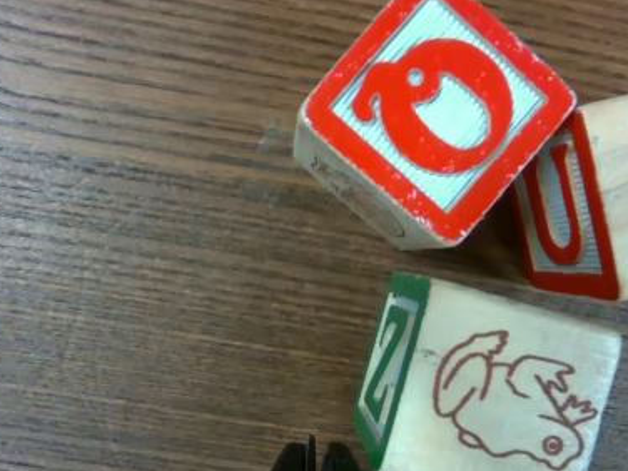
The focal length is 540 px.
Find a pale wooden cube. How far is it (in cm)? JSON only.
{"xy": [491, 371], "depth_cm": 7.7}
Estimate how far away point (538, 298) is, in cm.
10.9
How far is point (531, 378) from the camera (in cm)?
7.8
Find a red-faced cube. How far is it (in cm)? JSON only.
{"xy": [440, 104], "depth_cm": 7.7}
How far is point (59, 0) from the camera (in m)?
0.102
